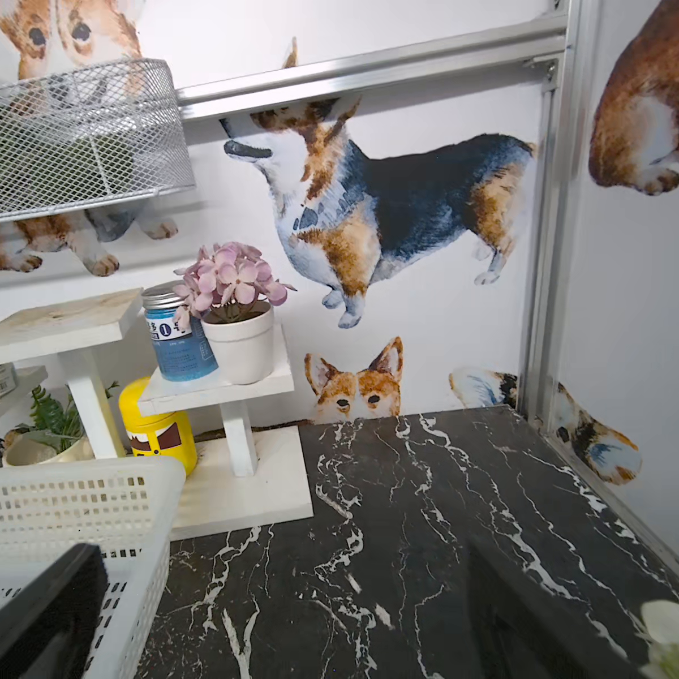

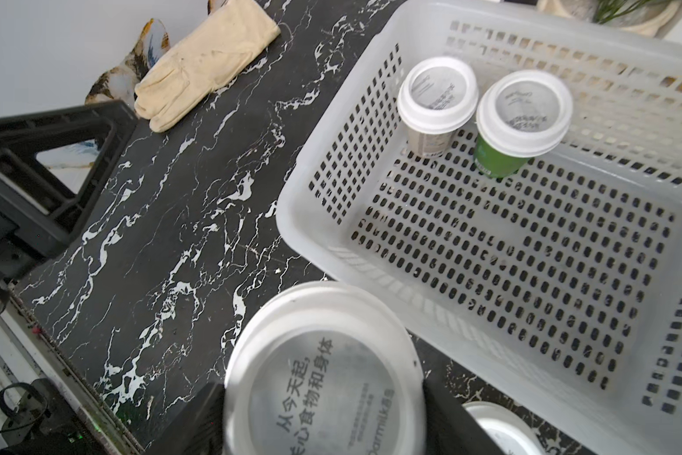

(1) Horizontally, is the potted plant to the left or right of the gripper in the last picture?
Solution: Right.
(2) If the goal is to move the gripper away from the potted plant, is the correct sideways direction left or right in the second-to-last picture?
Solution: Right.
